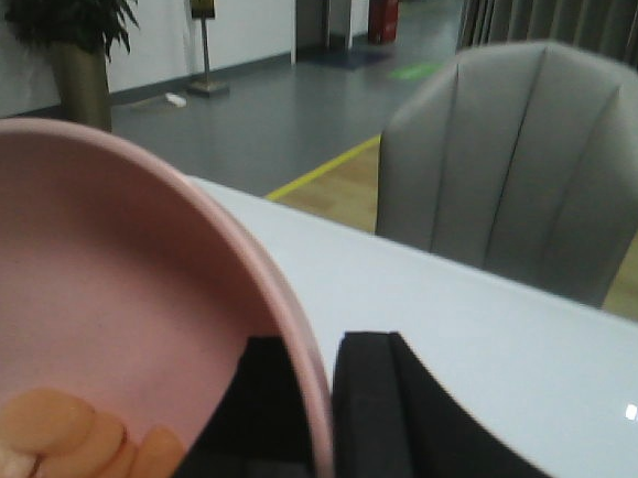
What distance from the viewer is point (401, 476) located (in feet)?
0.24

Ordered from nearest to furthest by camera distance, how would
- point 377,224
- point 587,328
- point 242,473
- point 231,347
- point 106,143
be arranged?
point 242,473 → point 106,143 → point 231,347 → point 587,328 → point 377,224

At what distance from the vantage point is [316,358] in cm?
9.7

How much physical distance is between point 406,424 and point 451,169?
1.05 m

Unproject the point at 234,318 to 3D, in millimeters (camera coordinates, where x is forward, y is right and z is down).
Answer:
(136, -21, 20)

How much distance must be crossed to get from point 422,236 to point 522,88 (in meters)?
0.34

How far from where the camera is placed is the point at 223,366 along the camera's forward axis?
5.67 inches

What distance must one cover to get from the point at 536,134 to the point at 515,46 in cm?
18.1

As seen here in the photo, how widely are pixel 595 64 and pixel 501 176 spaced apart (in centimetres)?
25.0

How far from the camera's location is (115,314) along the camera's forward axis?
15.5cm

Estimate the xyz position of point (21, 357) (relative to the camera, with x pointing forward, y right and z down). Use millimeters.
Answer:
(154, -84, 33)

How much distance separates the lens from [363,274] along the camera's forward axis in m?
0.64

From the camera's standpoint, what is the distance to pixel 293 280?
61.8 cm

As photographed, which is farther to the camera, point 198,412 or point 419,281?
point 419,281

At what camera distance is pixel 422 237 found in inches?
44.87

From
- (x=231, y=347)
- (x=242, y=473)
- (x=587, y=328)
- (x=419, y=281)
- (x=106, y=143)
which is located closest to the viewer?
(x=242, y=473)

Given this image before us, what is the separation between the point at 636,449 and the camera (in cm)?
43.6

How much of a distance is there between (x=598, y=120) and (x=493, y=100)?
18.9cm

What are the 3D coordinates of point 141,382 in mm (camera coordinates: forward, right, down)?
(154, -50, 40)

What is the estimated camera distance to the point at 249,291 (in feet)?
0.42

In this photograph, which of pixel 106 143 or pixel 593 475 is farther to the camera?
pixel 593 475

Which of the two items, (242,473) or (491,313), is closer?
(242,473)

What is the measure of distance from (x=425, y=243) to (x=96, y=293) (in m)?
1.04
